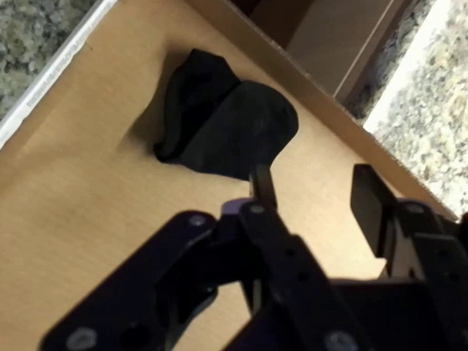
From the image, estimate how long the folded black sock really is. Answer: 120 millimeters
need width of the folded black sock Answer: 82 millimeters
